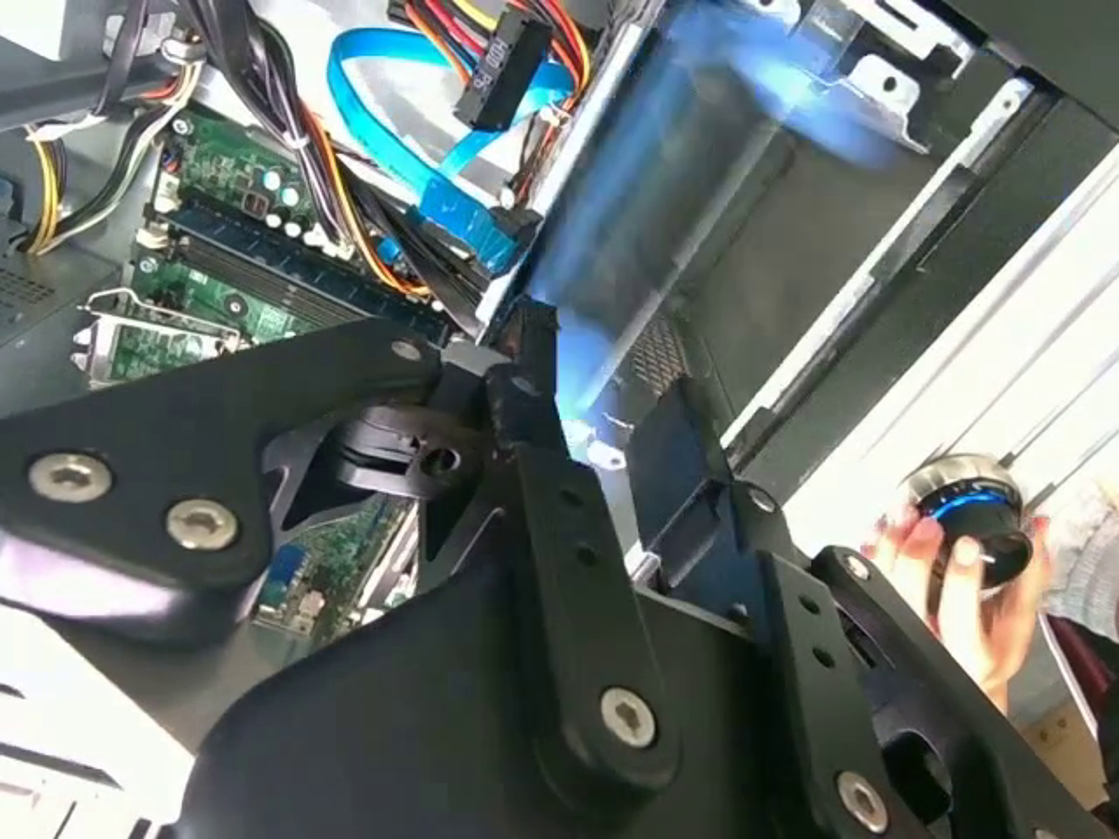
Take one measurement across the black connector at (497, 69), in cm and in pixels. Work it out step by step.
Real size ~ 1.1 cm
Opposite edges: (479, 60), (529, 86)
Size in the image = sqrt((529 - 479)**2 + (86 - 60)**2) = 56 px
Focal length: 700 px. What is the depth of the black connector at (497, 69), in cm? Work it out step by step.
Distance = focal length * real size / size in the image = 700 * 1.1 / 56 = 13.8 cm
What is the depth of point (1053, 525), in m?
0.653
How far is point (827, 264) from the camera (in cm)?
23.6
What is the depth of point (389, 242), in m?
0.293
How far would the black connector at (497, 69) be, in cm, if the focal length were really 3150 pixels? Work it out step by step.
Distance = focal length * real size / size in the image = 3150 * 1.1 / 56 = 61.9 cm
